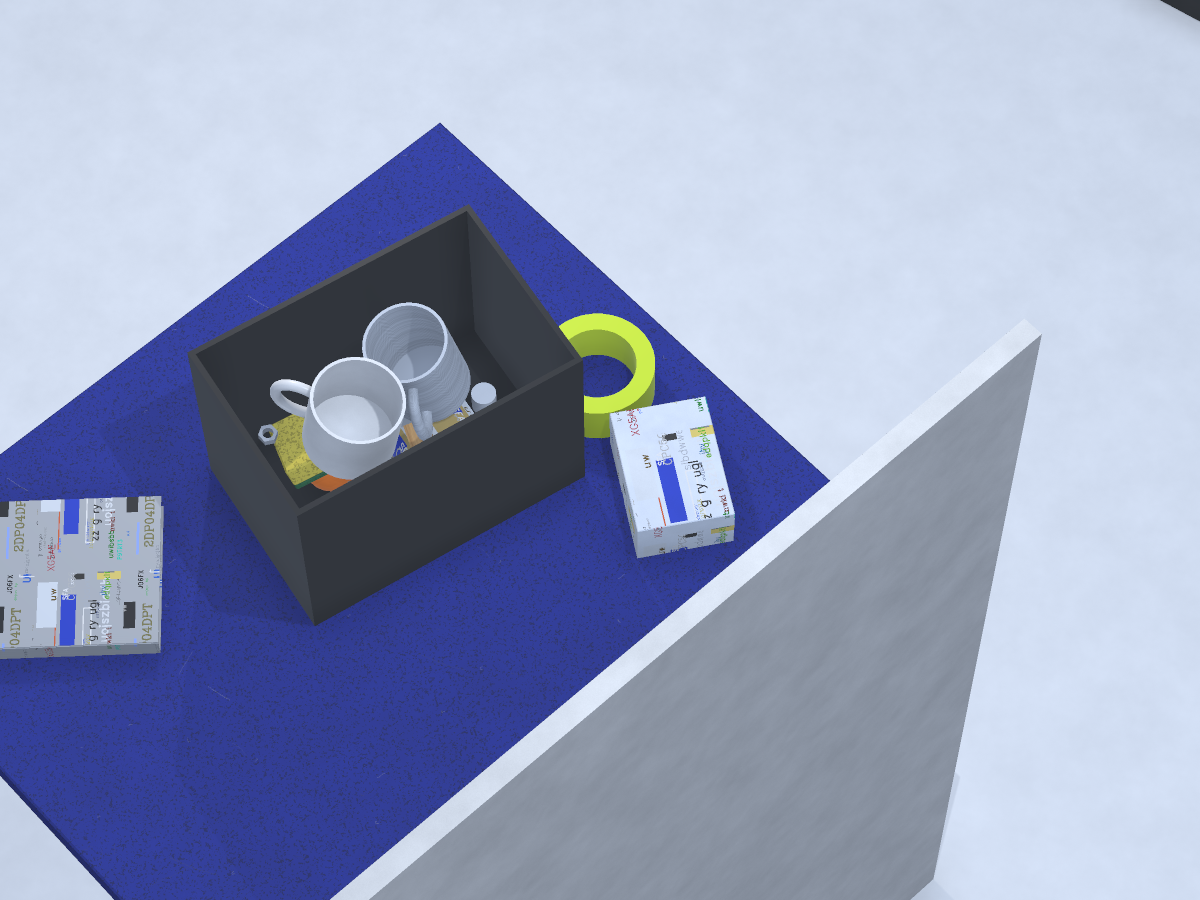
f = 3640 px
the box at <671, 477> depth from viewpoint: 3.43 m
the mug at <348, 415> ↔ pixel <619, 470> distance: 0.29 m
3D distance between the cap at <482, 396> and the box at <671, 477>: 0.21 m
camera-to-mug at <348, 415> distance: 3.34 m
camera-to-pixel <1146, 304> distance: 4.36 m
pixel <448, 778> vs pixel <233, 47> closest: Pixel <448, 778>
